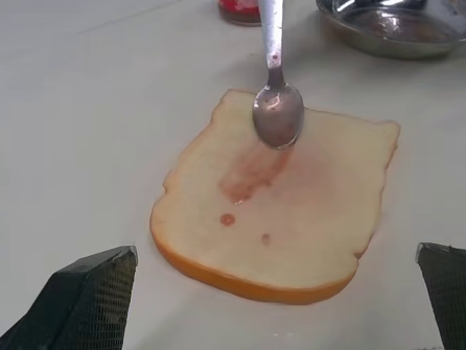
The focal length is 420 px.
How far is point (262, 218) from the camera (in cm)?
18.6
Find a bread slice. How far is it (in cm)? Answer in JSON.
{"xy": [275, 205], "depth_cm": 19.2}
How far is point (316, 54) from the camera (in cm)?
31.6
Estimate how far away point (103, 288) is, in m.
0.081
